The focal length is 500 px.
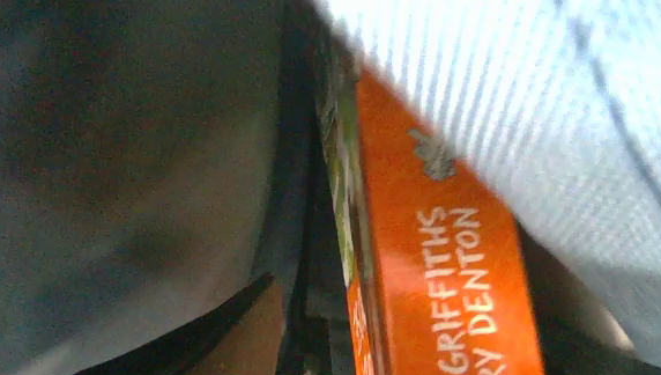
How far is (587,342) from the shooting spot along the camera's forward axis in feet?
0.27

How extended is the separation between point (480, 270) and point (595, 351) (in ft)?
0.09

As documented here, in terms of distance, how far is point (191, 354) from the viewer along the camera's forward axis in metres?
0.09

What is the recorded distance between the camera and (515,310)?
0.240 ft

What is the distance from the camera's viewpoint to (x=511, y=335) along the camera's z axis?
72mm

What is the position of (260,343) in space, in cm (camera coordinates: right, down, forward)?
(-1.7, 3.8, 12.1)

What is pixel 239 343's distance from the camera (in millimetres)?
103

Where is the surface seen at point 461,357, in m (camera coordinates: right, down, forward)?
(0.020, 0.025, 0.072)

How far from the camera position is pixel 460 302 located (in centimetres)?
7.4

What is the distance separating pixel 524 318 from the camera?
0.07 m

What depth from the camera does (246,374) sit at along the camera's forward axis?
0.355ft
